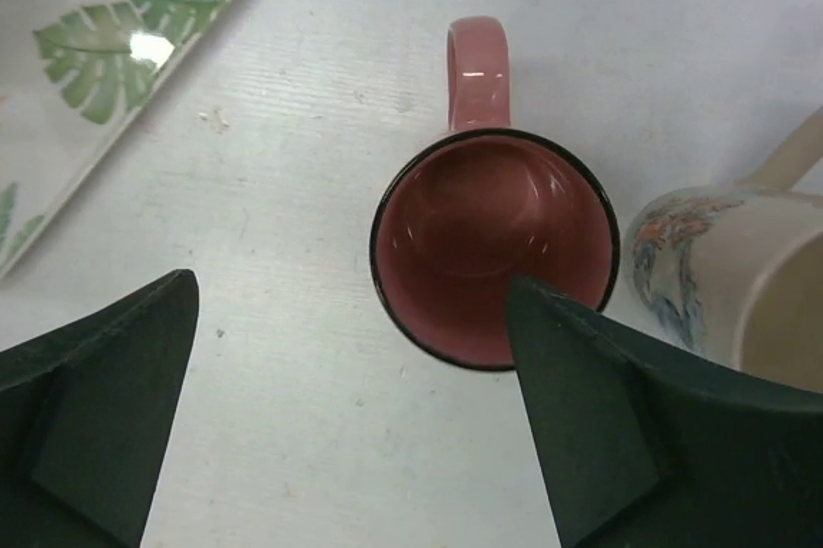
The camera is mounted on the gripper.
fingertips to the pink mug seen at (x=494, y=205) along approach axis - 5 inches.
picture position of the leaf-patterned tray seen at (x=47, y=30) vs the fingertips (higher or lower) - Higher.
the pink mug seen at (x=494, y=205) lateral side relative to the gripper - Right.
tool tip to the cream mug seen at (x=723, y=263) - 5 inches.
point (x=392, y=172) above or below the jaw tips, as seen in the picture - Above.
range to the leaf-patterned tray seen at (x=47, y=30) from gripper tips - 11 inches.
